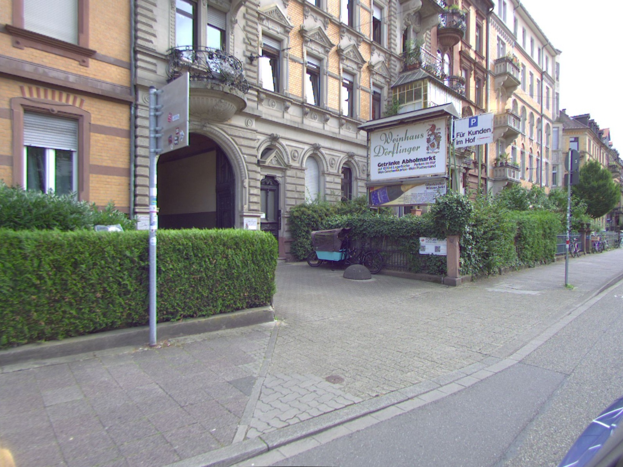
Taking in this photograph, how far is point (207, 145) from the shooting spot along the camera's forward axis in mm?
14121

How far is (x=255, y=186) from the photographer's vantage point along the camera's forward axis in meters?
12.9

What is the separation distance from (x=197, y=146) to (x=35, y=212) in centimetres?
789

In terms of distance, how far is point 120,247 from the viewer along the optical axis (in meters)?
4.37

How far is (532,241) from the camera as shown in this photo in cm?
1486

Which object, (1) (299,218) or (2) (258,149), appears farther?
(1) (299,218)

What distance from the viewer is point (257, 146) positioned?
13.0m

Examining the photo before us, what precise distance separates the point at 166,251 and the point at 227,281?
0.97 metres

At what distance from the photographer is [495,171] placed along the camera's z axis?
95.4 ft

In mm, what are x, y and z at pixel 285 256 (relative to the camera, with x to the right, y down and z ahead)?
(-930, 791, 13769)

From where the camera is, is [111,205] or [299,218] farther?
[299,218]

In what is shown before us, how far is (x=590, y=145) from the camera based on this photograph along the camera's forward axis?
5648 centimetres

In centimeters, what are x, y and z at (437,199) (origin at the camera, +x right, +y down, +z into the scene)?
(338, -88, 1054)

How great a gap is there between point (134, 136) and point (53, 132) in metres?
1.80

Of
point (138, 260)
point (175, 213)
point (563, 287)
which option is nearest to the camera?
point (138, 260)

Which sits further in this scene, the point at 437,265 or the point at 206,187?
the point at 206,187

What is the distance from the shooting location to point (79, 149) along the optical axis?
907 cm

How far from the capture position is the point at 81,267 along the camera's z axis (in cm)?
408

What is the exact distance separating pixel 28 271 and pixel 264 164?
32.7 feet

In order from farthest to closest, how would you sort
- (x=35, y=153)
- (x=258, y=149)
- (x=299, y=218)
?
(x=299, y=218) > (x=258, y=149) > (x=35, y=153)

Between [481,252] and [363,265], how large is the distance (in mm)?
3608

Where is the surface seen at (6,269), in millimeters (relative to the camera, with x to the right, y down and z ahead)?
(-2971, 336, 3636)

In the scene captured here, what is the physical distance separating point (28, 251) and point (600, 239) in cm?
3204
